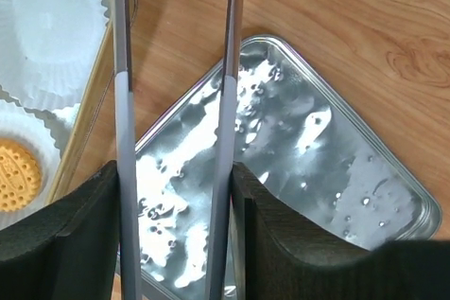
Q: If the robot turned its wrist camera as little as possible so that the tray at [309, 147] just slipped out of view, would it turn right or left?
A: left
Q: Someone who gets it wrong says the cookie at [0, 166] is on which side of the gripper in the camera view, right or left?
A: right
